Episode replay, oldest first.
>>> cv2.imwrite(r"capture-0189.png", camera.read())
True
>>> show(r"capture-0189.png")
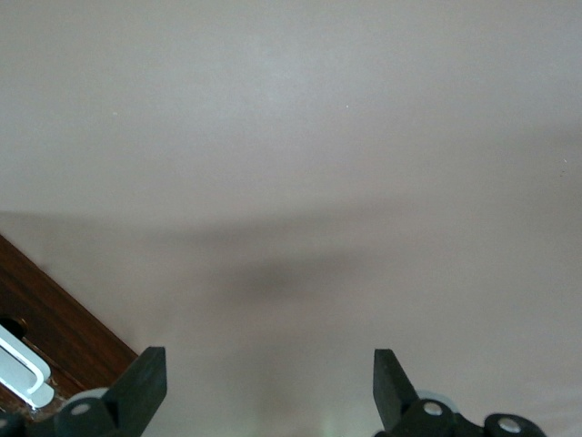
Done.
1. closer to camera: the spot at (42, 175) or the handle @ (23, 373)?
The handle @ (23, 373) is closest.
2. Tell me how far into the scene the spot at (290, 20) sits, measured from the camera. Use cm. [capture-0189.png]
Looks like 47.4 cm.
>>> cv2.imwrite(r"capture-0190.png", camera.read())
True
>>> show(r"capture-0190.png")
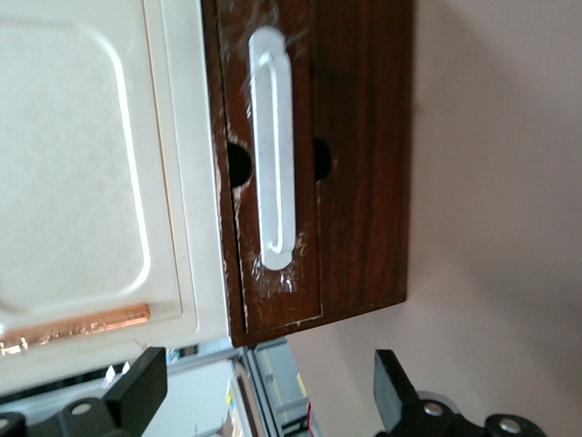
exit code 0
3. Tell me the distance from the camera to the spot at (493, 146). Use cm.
Somewhere near 28.8 cm.
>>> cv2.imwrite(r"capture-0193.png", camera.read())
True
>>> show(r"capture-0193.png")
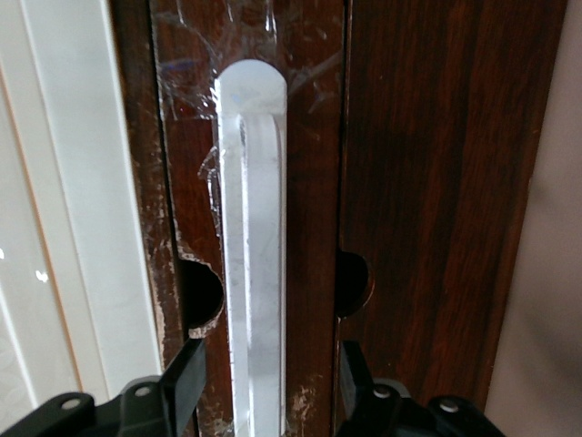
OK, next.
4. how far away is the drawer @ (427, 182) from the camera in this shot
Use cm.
It's about 18.3 cm away.
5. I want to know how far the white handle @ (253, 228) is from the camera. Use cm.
Depth: 15.3 cm.
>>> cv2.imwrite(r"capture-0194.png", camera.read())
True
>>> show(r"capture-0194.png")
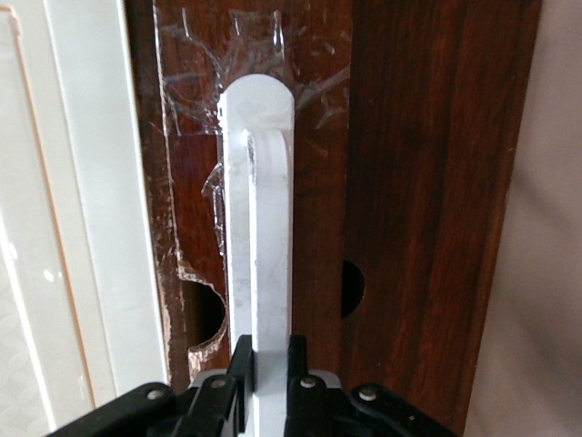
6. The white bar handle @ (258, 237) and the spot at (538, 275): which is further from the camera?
Looks like the spot at (538, 275).
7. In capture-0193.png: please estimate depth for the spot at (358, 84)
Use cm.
The depth is 16.0 cm.
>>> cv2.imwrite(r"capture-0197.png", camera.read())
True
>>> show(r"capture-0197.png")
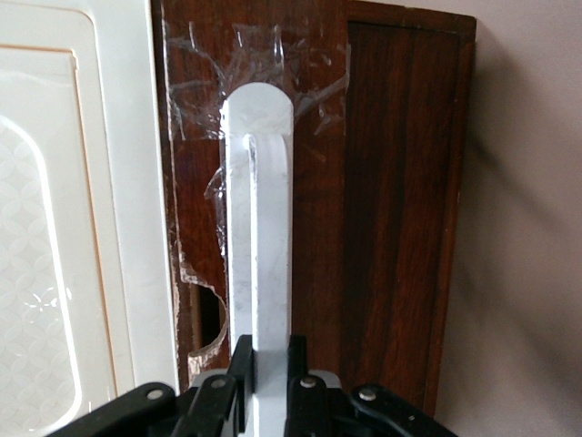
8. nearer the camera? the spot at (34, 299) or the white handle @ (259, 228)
The white handle @ (259, 228), by the look of it.
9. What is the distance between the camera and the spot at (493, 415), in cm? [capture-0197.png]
The spot at (493, 415) sits about 24.5 cm away.
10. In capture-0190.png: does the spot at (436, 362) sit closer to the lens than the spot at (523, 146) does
Nope.
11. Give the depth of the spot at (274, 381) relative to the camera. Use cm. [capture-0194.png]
It's about 14.8 cm away.
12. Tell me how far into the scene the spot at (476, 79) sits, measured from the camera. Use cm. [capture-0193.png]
Approximately 17.1 cm.
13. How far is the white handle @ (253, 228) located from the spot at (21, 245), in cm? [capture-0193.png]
Best guess: 9.9 cm.
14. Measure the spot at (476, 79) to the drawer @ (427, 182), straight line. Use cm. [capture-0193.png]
Just about 5.4 cm.
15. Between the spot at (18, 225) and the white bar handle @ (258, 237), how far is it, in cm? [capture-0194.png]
Roughly 11.1 cm.
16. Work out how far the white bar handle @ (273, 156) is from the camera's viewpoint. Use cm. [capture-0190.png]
The camera is 30.4 cm from the white bar handle @ (273, 156).
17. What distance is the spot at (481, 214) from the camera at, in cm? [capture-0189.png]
I'd estimate 55.8 cm.
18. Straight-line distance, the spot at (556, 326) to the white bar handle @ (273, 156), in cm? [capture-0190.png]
It's about 25.6 cm.
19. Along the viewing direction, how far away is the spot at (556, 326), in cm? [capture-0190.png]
It's roughly 26.2 cm from the lens.
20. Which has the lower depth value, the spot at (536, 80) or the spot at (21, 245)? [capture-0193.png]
The spot at (21, 245) is closer to the camera.
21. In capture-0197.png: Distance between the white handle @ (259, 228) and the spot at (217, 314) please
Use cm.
Straight line: 12.6 cm.
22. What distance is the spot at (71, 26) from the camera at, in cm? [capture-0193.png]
Depth: 12.8 cm.
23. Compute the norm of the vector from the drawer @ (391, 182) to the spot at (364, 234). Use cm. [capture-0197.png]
Just about 4.1 cm.
